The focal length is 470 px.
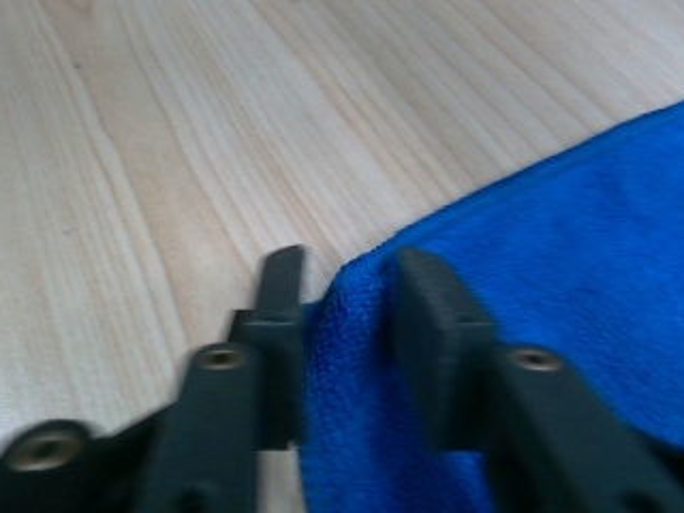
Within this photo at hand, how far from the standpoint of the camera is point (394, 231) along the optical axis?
127mm

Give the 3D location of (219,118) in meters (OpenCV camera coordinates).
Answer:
(-0.039, -0.043, 0.142)

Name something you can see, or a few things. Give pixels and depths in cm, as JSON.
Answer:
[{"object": "cloth", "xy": [608, 281], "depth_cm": 12.3}]

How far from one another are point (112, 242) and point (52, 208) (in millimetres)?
22

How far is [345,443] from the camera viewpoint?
0.281 feet

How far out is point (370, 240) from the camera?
0.412ft

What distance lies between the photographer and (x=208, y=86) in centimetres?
14.8

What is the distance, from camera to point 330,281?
0.10 m

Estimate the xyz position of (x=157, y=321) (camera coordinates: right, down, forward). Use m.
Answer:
(-0.046, 0.016, 0.111)

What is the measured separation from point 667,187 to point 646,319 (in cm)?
4.4

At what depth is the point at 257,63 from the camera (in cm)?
15.5

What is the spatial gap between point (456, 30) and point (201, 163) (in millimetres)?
103

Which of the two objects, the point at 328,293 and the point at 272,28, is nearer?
the point at 328,293

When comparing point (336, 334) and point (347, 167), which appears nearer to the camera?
point (336, 334)

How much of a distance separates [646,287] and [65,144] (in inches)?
6.56

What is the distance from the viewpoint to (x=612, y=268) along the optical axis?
0.12 meters

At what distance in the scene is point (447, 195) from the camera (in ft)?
0.44

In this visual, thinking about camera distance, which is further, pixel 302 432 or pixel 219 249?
pixel 219 249
